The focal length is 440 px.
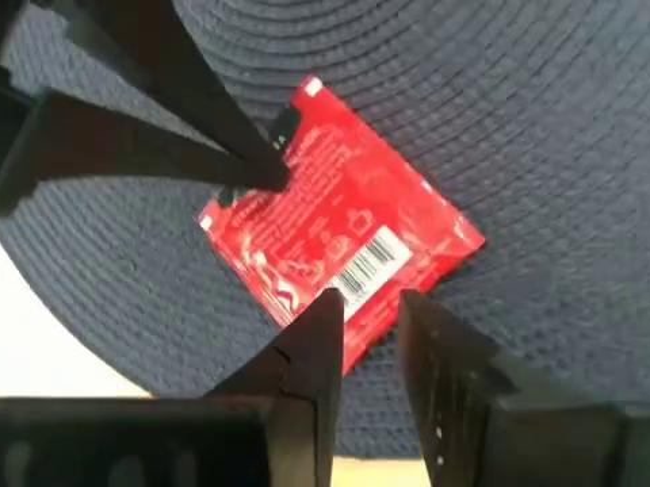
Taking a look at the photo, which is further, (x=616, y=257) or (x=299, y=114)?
(x=299, y=114)

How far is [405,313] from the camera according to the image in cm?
9.7

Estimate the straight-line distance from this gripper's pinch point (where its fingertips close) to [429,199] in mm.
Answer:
43

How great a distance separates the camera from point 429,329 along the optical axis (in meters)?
0.081

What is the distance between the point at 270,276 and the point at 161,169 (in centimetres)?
4.9

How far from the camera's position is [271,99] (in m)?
0.149

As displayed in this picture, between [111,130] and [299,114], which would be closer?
[111,130]

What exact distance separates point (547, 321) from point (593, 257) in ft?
0.070

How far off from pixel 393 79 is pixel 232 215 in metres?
0.071

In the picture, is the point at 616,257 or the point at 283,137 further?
the point at 283,137

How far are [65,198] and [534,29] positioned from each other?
0.184 metres

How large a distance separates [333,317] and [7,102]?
0.086m

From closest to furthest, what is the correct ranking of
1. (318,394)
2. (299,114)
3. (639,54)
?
1. (318,394)
2. (639,54)
3. (299,114)

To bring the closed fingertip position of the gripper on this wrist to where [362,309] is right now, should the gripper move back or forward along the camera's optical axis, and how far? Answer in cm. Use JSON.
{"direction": "forward", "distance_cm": 2.9}

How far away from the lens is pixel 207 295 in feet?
0.528

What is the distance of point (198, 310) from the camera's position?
0.163m

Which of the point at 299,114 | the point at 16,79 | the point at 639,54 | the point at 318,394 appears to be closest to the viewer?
the point at 318,394

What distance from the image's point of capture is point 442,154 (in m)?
0.130

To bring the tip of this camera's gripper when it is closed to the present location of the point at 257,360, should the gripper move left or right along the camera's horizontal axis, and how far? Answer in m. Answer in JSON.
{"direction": "left", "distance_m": 0.023}

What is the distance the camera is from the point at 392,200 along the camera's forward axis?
134mm

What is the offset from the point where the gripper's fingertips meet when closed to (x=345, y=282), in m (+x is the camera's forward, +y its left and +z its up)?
(0.030, 0.005, 0.006)

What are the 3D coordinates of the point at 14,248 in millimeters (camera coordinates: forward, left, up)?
(196, 139, -2)

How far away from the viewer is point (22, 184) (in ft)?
0.335

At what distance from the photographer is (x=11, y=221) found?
0.196 m

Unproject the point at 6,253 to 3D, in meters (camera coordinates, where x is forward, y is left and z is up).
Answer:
(0.198, 0.144, -0.005)

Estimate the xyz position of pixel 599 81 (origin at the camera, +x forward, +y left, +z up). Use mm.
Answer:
(115, -73, 43)

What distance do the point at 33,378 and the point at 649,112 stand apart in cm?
24.9
